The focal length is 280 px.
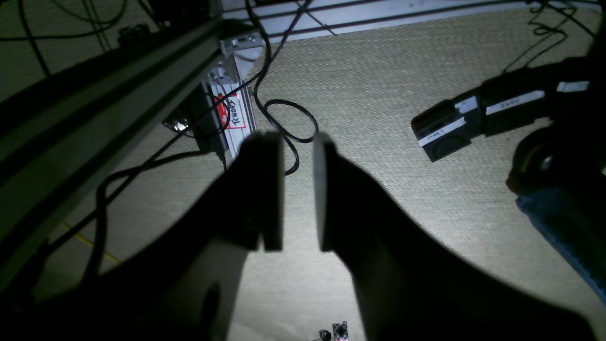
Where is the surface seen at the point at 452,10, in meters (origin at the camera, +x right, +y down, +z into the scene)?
(0.265, -0.285, 0.496)

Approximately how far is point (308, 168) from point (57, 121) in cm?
60.1

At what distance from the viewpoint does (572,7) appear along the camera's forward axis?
500 mm

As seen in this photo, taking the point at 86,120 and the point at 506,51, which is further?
the point at 506,51

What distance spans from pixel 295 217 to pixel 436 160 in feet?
1.433

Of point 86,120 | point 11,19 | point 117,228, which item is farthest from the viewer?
point 117,228

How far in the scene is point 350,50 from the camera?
1.873 ft

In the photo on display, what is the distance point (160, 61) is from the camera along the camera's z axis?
299 millimetres

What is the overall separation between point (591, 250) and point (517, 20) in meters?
0.452

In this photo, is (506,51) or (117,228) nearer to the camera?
(506,51)

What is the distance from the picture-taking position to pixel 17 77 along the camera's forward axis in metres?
0.814

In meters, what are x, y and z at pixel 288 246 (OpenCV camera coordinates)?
(-0.050, 0.263, 0.959)

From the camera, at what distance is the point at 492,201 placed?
788 millimetres

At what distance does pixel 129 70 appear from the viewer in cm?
25.2

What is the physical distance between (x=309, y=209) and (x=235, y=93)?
16.64 inches

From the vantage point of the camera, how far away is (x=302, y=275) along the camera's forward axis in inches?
42.26

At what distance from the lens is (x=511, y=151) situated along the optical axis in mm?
687
